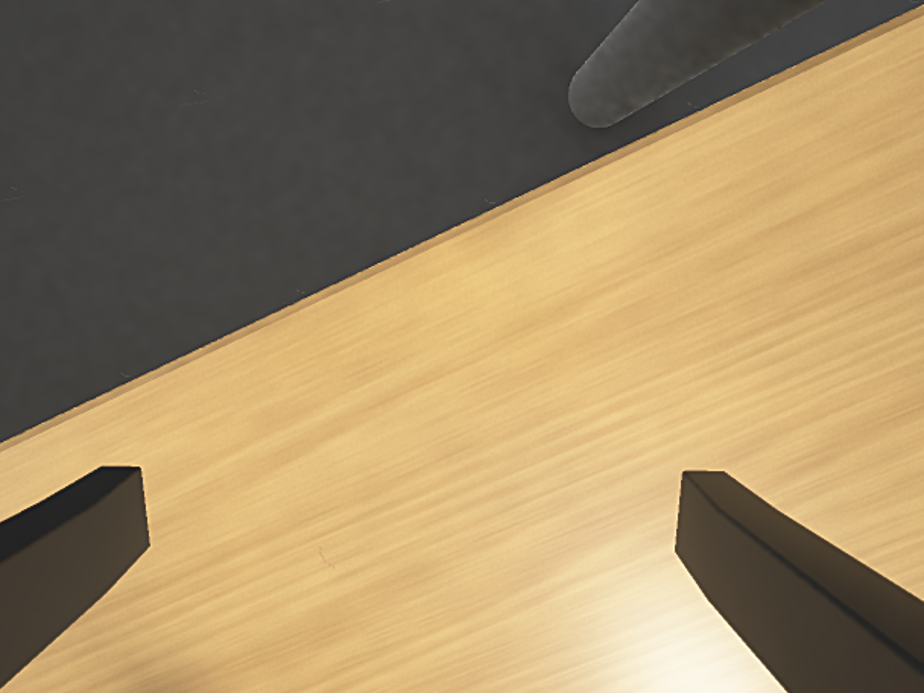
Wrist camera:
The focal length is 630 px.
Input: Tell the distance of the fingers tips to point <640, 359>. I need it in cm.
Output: 8.8 centimetres.
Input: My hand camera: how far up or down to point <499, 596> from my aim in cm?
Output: Down by 5.9 centimetres.
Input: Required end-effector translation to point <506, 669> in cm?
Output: Right by 2.6 centimetres, down by 8.4 centimetres, forward by 6.2 centimetres.
